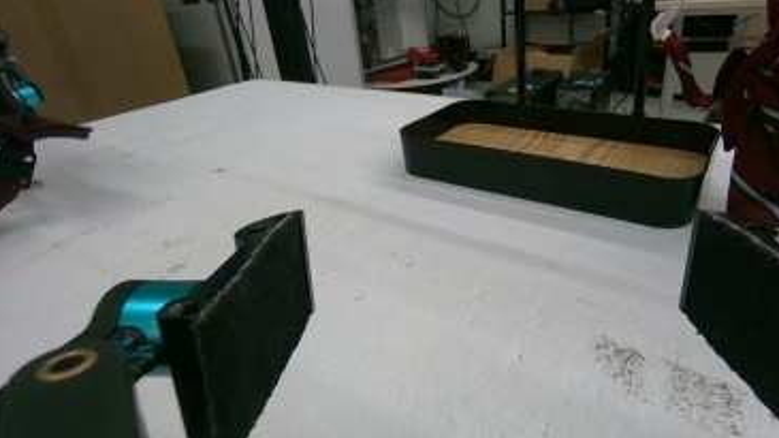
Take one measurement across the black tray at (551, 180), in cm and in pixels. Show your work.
True span ≈ 18.6 cm
Opposite edges: (402, 145), (704, 177)
Apparent span = √((704 − 402)² + (177 − 145)²) = 304 px
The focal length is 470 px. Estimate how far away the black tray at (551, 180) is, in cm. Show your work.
Distance = focal length × true span / apparent span = 470 × 18.6 / 304 = 28.8 cm
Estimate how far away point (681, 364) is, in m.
0.167
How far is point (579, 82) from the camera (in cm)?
179.5
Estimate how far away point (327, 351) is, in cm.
18.7
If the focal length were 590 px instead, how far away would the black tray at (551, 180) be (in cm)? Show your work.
Distance = focal length × true span / apparent span = 590 × 18.6 / 304 = 36.1 cm
